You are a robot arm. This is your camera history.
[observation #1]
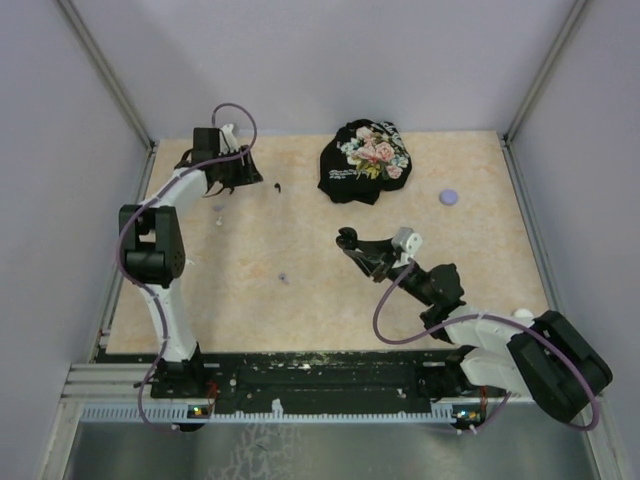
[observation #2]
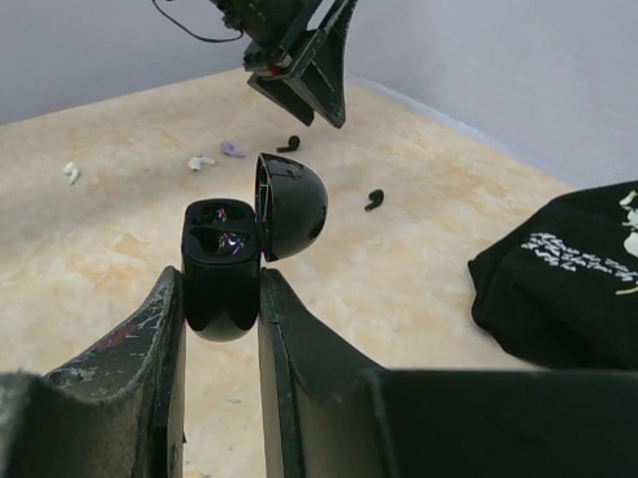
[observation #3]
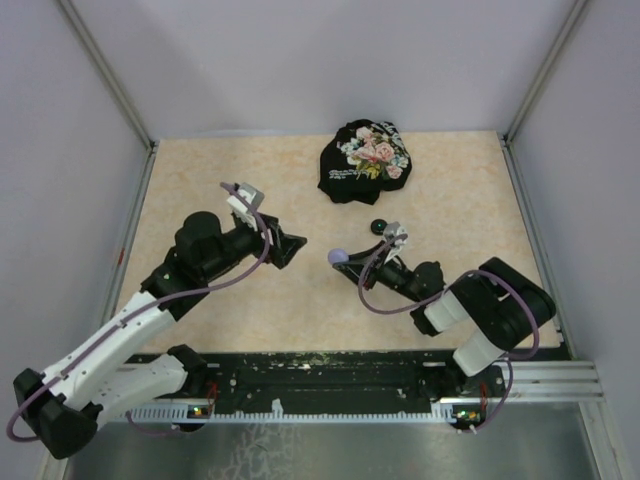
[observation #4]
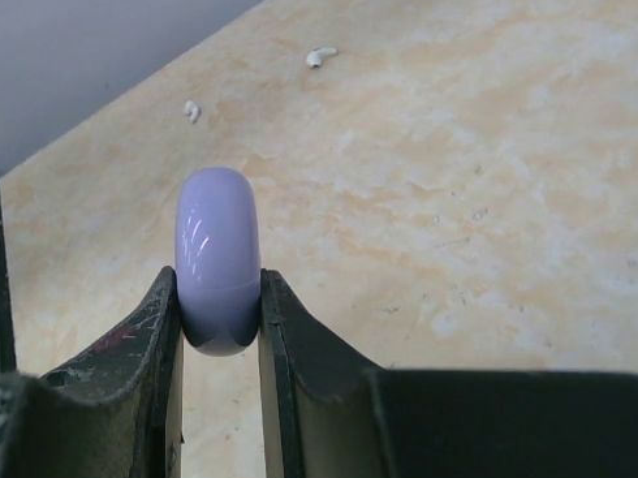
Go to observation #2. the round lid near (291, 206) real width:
1.9 cm
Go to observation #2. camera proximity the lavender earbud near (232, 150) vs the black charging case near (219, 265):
the black charging case
